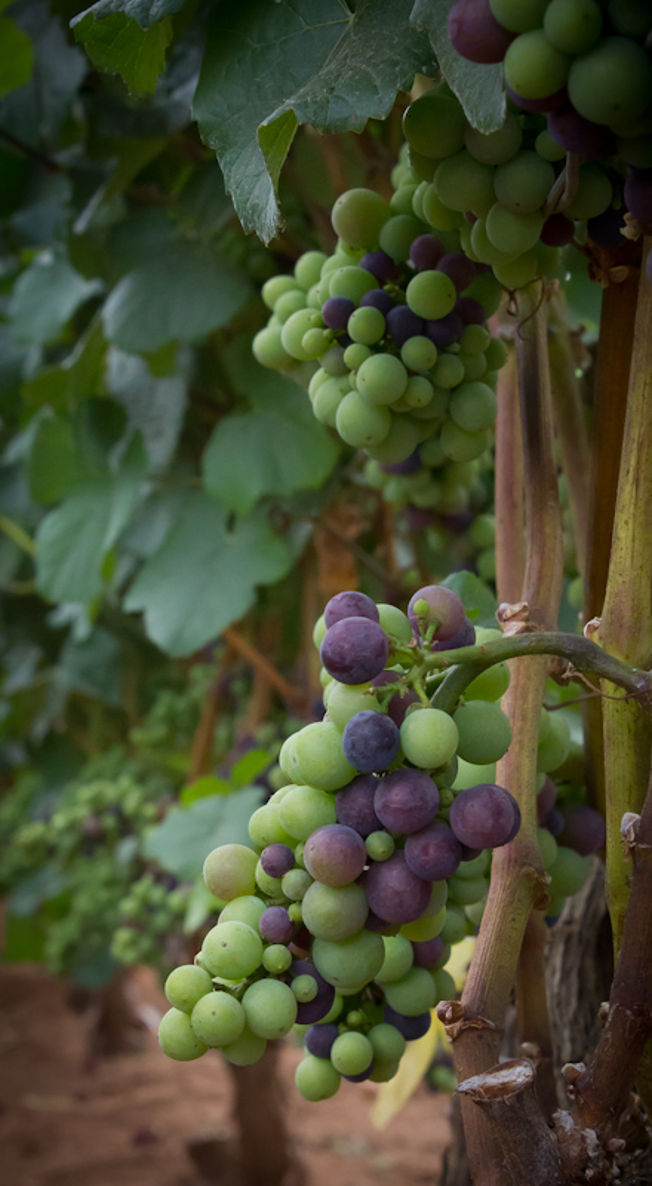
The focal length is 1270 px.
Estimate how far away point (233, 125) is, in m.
0.327
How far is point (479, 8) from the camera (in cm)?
25.7
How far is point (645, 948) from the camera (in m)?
0.276
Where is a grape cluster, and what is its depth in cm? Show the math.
Location: (356, 857)
Endpoints: (298, 1088), (454, 595)
Size in the image = sqrt((454 - 298)^2 + (1088 - 595)^2) = 517 px
Physical size ≈ 11.3 cm
Distance from the camera = focal length * physical size / size in the image = 1270 * 11.3 / 517 = 27.8 cm
